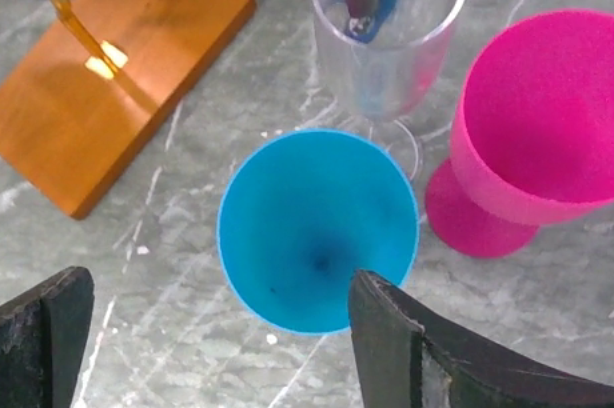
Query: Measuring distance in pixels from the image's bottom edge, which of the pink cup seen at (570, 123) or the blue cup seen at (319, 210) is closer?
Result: the blue cup
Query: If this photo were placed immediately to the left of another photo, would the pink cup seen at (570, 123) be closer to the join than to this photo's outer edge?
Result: yes
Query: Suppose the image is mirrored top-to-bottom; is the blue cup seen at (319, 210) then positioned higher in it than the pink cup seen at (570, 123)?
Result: yes
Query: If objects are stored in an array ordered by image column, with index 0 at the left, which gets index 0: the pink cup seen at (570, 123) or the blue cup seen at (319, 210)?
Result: the blue cup
